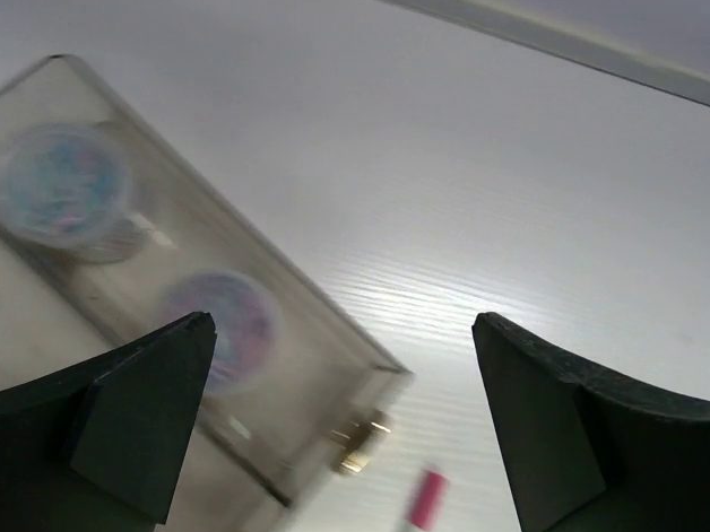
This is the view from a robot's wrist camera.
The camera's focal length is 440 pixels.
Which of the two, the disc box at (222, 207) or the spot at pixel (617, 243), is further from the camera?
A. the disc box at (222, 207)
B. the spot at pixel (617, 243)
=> B
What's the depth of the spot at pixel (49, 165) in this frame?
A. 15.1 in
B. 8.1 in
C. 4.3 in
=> B
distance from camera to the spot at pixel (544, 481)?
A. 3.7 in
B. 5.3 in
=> A
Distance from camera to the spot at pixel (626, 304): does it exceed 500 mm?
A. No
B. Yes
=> A
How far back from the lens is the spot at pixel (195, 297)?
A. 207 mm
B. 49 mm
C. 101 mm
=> A
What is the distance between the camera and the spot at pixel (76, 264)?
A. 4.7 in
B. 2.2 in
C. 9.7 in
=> C
